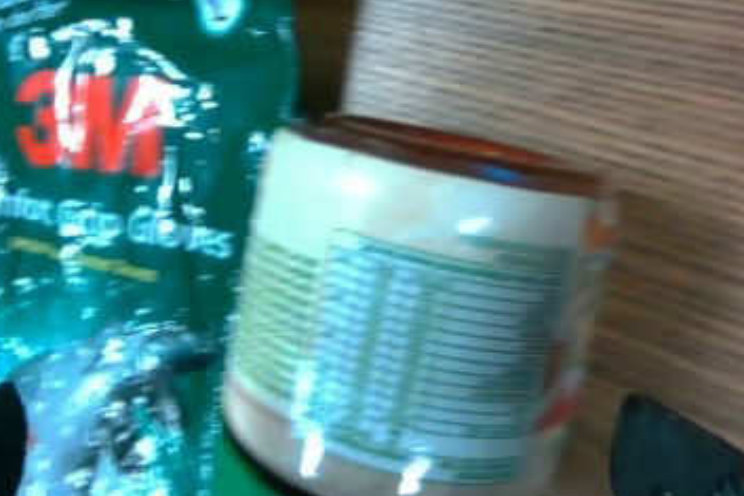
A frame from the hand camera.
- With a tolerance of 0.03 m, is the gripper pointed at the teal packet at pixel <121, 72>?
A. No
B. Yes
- A
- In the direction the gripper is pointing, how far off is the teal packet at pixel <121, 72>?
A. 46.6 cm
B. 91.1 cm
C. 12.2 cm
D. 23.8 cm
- C
